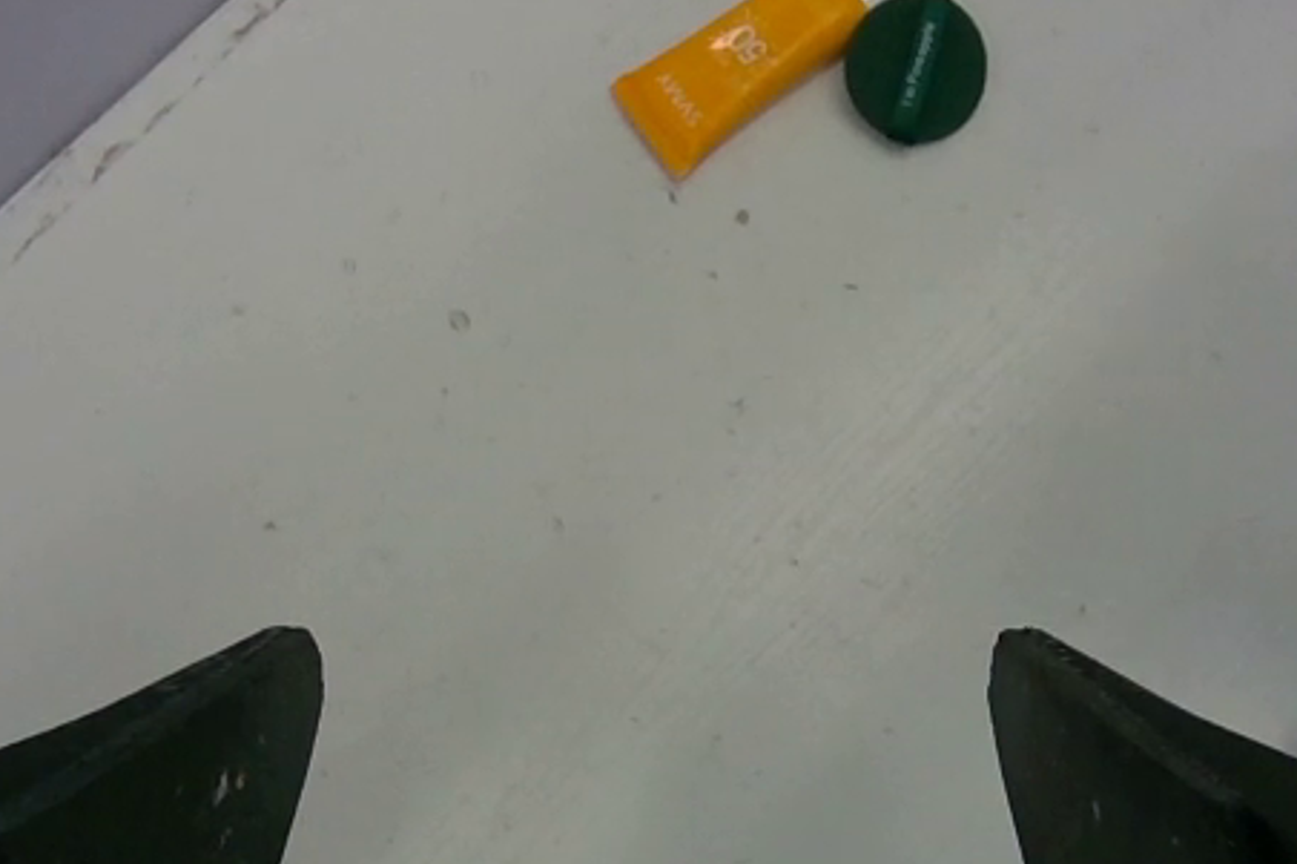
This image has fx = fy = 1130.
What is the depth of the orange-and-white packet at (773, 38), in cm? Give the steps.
True size ≈ 3.4 cm
Endpoints: (745, 2), (803, 77)
Apparent size = √((803 - 745)² + (77 - 2)²) = 95 px
Depth = focal length · true size / apparent size = 1130 · 3.4 / 95 = 40.4 cm
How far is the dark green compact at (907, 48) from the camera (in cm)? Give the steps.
True size ≈ 5.1 cm
Endpoints: (884, 3), (950, 134)
Apparent size = √((950 - 884)² + (134 - 3)²) = 147 px
Depth = focal length · true size / apparent size = 1130 · 5.1 / 147 = 39.2 cm
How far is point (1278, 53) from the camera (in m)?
0.404
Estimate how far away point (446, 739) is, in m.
0.378
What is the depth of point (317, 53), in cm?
42.0
